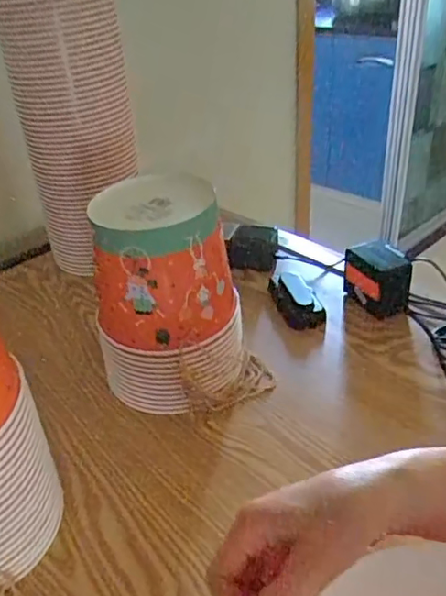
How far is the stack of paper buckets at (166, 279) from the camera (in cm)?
62.8
